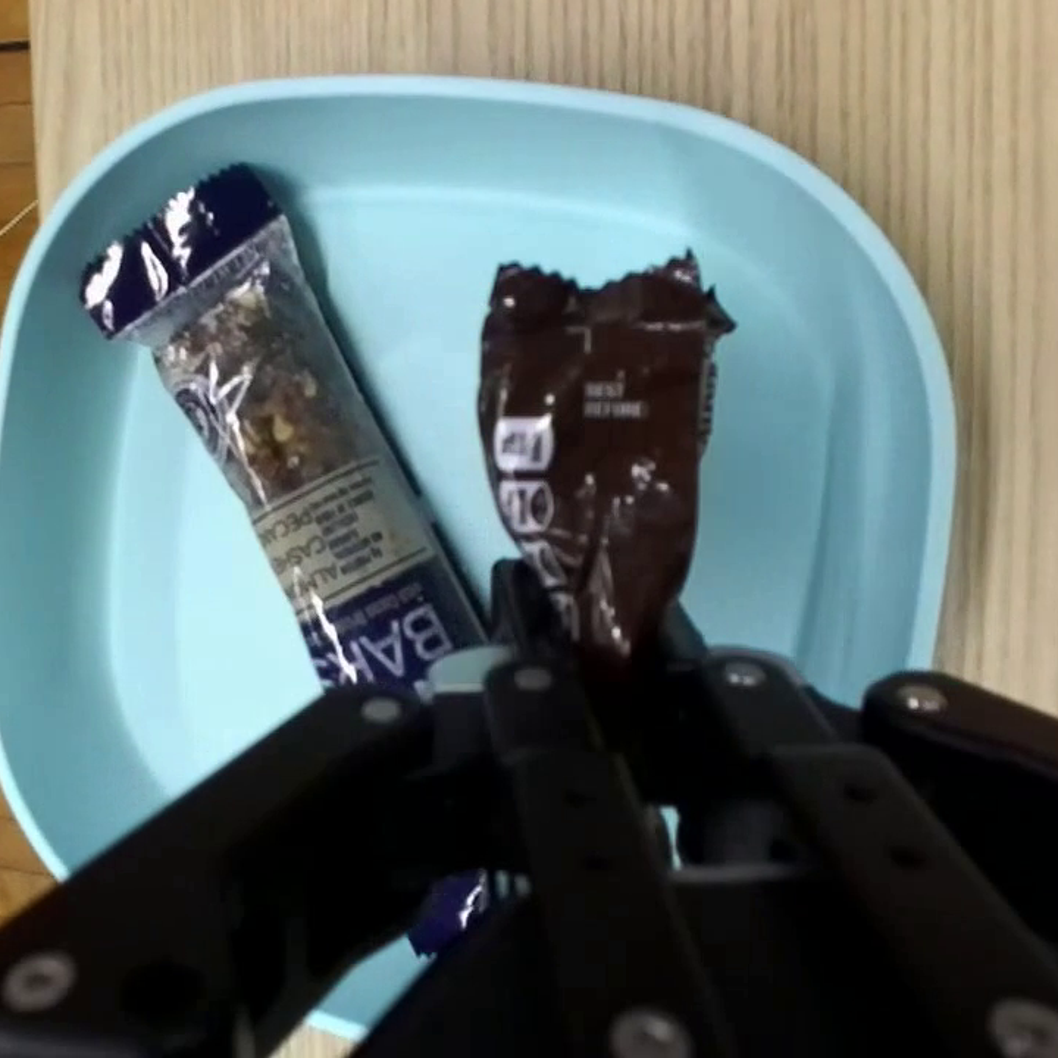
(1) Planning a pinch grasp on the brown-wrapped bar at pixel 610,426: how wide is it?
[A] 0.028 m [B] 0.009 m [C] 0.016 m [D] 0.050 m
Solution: [A]
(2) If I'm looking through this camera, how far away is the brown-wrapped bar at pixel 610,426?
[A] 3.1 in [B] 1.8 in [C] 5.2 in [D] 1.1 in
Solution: [C]
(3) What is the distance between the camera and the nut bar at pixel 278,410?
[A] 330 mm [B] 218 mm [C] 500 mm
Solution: [B]
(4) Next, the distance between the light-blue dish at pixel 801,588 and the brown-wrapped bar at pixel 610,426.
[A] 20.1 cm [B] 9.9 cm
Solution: [B]
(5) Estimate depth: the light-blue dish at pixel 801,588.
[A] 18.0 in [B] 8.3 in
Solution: [B]
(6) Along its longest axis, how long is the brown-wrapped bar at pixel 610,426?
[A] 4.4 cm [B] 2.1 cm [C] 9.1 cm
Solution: [A]
